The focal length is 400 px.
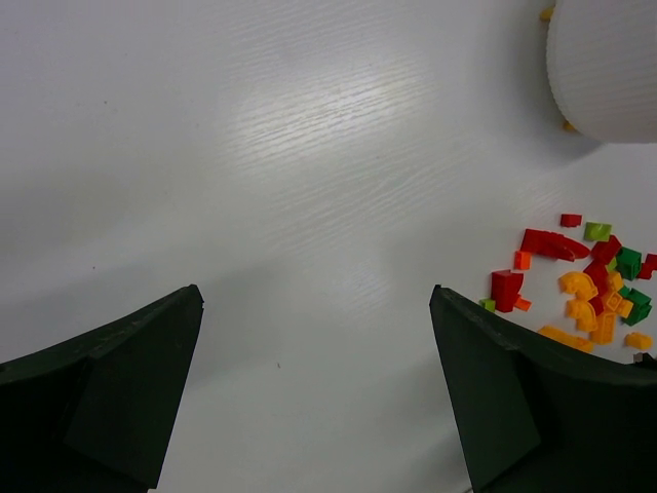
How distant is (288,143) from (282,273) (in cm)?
8.6

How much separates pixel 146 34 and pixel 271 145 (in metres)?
0.091

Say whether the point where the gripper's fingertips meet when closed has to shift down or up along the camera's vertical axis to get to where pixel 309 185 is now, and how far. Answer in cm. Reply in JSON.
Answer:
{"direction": "up", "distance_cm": 5.9}

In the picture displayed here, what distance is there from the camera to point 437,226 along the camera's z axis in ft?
1.013

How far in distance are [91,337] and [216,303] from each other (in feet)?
0.542

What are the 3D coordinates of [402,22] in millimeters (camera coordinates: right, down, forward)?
(48, -152, 271)

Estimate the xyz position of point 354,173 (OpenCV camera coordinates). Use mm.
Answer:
(15, -50, 278)

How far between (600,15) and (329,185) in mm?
203

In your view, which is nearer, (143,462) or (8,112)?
(143,462)

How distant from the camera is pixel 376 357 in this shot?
31.0cm

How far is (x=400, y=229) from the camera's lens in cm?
29.8

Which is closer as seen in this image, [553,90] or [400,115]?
[400,115]

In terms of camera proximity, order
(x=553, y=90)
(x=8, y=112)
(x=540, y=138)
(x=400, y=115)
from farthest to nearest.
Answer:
(x=540, y=138)
(x=553, y=90)
(x=400, y=115)
(x=8, y=112)

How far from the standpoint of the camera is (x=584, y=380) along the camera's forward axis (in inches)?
2.44

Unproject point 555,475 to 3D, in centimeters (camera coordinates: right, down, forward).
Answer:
(4.1, 4.2, 7.3)

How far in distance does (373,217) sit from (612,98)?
0.584 feet

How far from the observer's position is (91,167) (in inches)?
8.78

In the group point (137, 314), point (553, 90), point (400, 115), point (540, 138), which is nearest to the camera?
point (137, 314)

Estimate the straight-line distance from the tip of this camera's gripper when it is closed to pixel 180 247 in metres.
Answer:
0.132

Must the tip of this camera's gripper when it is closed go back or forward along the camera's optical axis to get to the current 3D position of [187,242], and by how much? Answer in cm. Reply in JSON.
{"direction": "forward", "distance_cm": 9.8}

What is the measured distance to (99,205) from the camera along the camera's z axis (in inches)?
8.95

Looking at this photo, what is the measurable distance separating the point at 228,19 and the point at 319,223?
13.5 cm

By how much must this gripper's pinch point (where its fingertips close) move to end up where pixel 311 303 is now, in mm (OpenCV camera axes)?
(-8, 22, 134)

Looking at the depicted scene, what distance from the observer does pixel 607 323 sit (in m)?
0.385

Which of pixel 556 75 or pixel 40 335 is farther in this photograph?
pixel 556 75

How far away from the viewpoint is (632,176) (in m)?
0.375

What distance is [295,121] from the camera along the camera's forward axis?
257 millimetres
